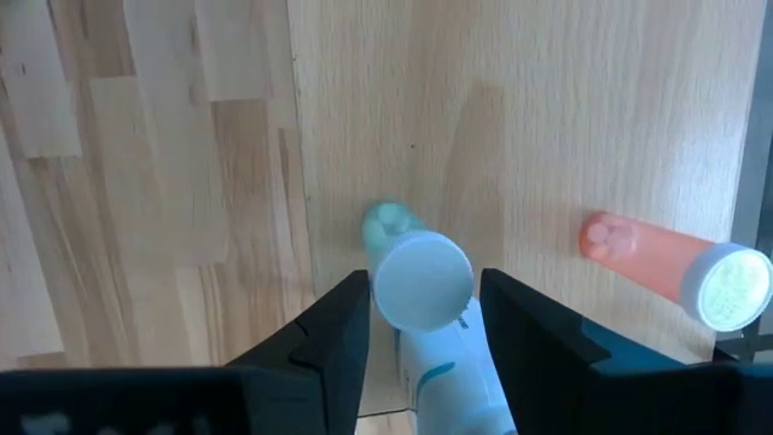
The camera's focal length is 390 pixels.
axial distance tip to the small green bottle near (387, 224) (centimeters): 4.3
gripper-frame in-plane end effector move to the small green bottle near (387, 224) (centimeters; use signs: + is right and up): [-1.3, 0.1]
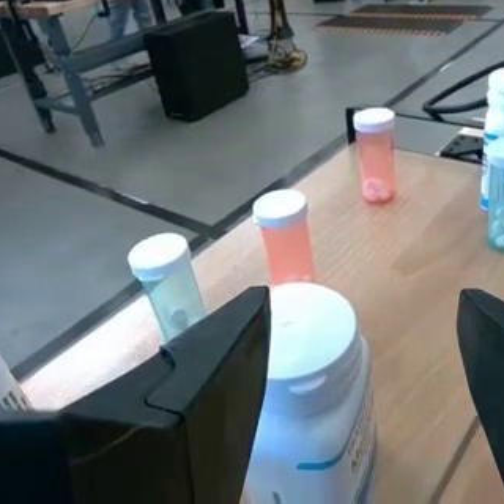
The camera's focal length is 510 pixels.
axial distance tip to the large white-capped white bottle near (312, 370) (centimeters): 1.5
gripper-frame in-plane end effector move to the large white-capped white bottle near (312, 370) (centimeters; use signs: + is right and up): [-1.4, -2.6]
